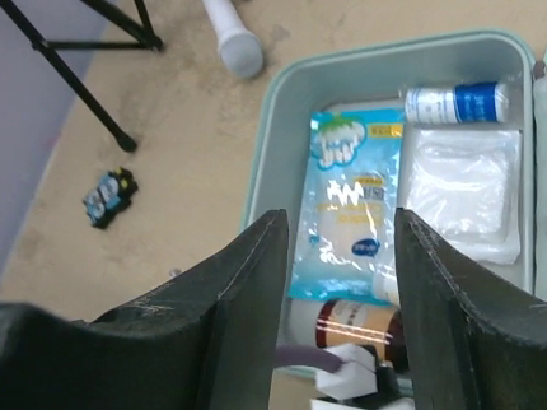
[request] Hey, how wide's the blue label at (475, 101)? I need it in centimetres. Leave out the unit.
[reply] 3.1
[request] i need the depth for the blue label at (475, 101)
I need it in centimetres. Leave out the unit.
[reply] 39.6
